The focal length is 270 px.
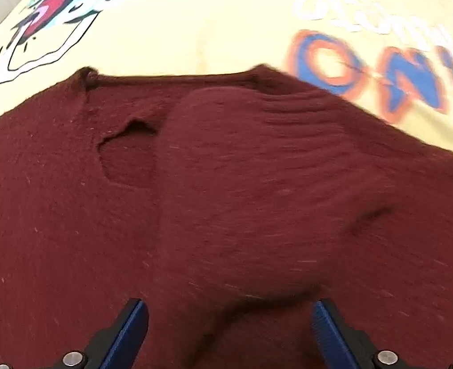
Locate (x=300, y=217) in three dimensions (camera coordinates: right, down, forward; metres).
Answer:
(0.040, 0.017, 0.144)

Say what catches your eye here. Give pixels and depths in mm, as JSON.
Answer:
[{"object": "bedspread", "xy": [239, 12], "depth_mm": 277}]

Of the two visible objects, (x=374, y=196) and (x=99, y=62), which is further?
(x=99, y=62)

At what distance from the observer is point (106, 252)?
6.29 inches

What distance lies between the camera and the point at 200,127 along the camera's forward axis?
0.176m

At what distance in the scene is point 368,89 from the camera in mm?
208

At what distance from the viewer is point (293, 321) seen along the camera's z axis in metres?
0.132

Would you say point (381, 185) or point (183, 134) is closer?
point (381, 185)

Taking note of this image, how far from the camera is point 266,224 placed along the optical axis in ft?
0.472

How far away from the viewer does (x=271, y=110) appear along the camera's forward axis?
18.0 centimetres

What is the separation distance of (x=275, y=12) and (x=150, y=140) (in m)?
0.215

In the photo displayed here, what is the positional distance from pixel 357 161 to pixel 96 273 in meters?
0.181

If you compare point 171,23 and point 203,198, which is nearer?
point 203,198

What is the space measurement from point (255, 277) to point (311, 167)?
0.072 meters

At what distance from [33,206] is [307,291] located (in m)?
0.216

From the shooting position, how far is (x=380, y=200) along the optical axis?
14.7cm

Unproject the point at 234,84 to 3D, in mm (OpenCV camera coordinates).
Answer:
(6, -79, 207)

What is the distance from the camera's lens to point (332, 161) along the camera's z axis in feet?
0.523
